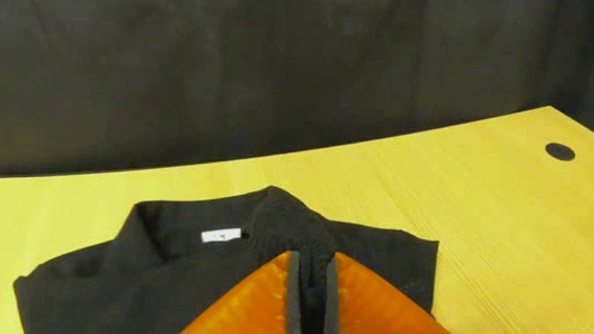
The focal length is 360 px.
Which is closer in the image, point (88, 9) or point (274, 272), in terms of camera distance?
point (274, 272)

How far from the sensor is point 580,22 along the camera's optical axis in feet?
1.428

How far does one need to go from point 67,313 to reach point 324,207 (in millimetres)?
301

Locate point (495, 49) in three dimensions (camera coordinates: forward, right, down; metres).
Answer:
(0.470, 0.318, -0.201)

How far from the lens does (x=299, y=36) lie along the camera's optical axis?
0.402 metres

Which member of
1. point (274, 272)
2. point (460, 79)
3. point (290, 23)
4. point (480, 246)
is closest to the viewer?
point (274, 272)

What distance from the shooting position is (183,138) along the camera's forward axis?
47.6 cm

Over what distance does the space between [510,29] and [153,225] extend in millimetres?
594

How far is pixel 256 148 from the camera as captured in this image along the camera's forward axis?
501 mm

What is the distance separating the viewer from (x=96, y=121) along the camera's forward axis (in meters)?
0.432

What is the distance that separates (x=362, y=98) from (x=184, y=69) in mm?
248

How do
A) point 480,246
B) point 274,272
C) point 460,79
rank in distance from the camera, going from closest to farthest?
1. point 274,272
2. point 480,246
3. point 460,79

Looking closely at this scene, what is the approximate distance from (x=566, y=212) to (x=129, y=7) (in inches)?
23.60

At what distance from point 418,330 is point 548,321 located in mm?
246

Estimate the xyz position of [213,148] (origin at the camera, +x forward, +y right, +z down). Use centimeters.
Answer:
(49.3, -11.9, -2.7)

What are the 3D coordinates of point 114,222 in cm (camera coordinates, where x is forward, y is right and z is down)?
(36.1, -20.5, 7.9)

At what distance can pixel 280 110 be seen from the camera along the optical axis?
46.6cm

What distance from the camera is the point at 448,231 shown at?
0.352m

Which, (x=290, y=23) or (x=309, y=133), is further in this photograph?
(x=309, y=133)

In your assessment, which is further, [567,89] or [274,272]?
[567,89]

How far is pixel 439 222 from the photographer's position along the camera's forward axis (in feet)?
1.201

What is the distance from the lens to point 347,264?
0.130 meters

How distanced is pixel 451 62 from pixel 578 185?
28.2 cm
